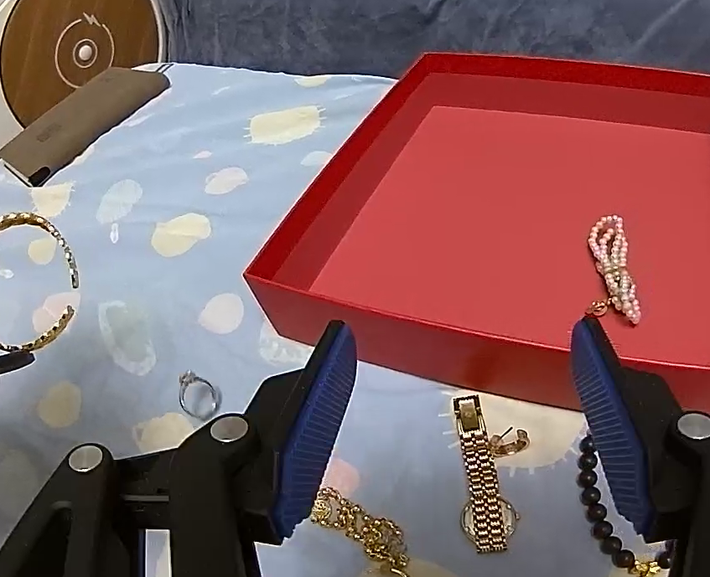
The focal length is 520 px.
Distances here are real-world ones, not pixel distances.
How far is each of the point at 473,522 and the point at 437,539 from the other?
0.053 ft

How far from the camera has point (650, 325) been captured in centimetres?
22.5

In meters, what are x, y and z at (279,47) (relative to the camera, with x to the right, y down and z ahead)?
(-0.178, -0.500, 1.008)

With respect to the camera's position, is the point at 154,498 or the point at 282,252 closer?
the point at 154,498

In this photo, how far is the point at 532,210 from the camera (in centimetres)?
29.8

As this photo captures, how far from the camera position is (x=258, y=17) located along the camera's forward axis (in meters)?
0.994

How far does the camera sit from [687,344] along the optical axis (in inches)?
8.29

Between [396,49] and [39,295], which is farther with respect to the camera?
[396,49]

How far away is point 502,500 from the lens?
0.196 meters

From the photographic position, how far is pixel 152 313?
0.313 metres

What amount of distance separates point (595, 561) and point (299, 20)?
3.367 feet

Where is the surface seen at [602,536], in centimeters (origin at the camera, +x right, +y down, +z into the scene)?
(9.1, 10.4, 17.3)

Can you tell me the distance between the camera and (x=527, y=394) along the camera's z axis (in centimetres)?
21.6

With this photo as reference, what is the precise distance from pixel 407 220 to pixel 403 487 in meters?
0.167

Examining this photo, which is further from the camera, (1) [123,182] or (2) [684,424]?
(1) [123,182]

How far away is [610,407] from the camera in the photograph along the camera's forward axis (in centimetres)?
8.6

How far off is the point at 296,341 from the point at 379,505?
101 mm

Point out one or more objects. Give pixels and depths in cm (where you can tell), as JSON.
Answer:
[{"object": "brown case", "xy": [78, 135], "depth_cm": 49.7}, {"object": "red tray", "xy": [511, 362], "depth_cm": 19.9}, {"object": "dark bead bracelet", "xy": [598, 511]}, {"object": "gold chain", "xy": [368, 536]}, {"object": "silver ring", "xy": [199, 391]}, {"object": "gold watch", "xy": [484, 486], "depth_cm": 19.9}]
